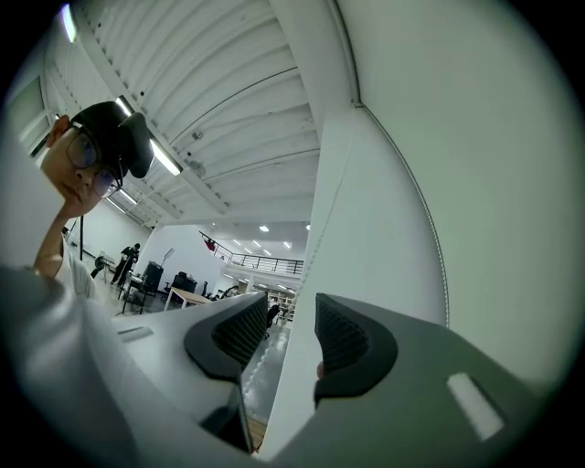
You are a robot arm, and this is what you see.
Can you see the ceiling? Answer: Yes.
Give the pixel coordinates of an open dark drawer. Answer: I don't see the open dark drawer anywhere in the frame.
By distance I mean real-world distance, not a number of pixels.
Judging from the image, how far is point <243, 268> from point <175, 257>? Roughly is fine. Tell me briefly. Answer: I get 2.2 metres.
